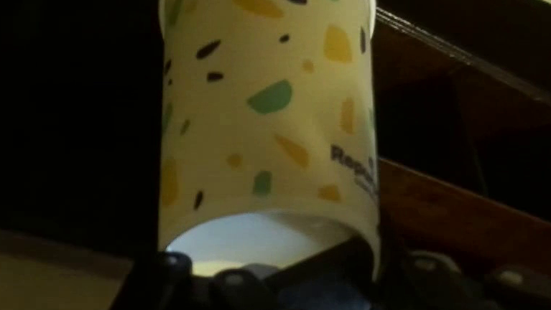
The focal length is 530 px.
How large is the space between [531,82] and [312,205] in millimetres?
386

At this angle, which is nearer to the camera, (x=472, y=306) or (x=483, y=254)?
(x=472, y=306)

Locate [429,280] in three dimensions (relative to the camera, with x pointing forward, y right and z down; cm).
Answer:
(11.6, 3.4, 2.8)

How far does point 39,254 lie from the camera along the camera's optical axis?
0.586 ft

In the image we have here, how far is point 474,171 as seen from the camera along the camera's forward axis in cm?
38.1

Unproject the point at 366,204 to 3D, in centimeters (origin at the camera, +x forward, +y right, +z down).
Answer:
(13.9, 2.4, 1.3)

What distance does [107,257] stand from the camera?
0.186 metres

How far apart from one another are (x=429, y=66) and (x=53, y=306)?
1.086ft

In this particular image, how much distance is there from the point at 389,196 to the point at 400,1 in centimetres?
14.7

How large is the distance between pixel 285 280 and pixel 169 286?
0.086 feet

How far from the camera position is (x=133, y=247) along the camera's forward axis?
7.58 inches

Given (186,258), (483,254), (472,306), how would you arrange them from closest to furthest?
1. (472,306)
2. (186,258)
3. (483,254)

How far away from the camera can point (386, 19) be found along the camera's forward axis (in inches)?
15.64

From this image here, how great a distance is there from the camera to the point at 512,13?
39.7 centimetres

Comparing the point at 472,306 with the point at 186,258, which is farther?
the point at 186,258

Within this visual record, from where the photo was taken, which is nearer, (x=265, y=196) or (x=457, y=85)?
(x=265, y=196)

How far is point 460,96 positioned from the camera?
0.452 metres

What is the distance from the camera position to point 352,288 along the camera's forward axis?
13.1 cm

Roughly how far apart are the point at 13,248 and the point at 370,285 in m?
0.120

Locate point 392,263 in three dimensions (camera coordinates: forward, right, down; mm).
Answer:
(129, 29, 27)

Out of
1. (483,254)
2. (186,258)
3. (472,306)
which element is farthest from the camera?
(483,254)

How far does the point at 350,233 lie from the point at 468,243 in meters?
0.277

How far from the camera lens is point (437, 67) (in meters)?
0.429
